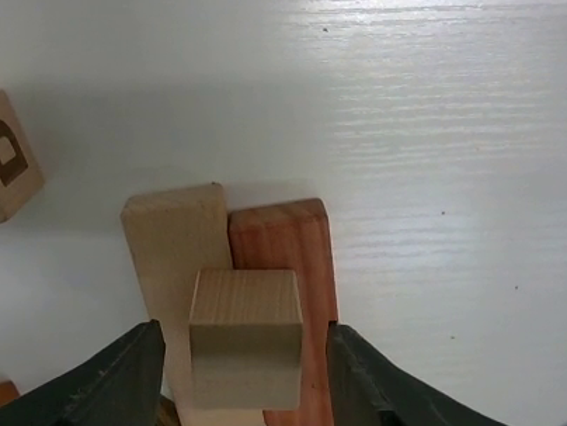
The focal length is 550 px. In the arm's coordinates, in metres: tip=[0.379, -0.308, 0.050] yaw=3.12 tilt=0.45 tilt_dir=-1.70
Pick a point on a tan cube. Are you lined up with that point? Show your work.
Tan cube: at (247, 312)
Spot straight below the gripper: (241, 333)
Offset right in the picture ≈ 0.002 m
Offset up in the picture ≈ 0.007 m
Picture right, in the arm's axes = (cos(yaw), sin(yaw)) = (cos(3.12), sin(3.12)) = (-1.000, 0.022)
Picture up, in the arm's axes = (-sin(yaw), cos(yaw)) = (-0.022, -1.000)
Move = offset right * picture right + offset up * picture up = 0.002 * (-1.000, 0.022) + 0.007 * (-0.022, -1.000) = (-0.002, -0.007) m
New position = tip + move = (0.379, -0.308) + (-0.002, -0.007) = (0.377, -0.315) m
Length of the move = sqrt((-0.002)^2 + (-0.007)^2) = 0.007 m
Lined up (within 0.02 m)? 0.007 < 0.02, so yes
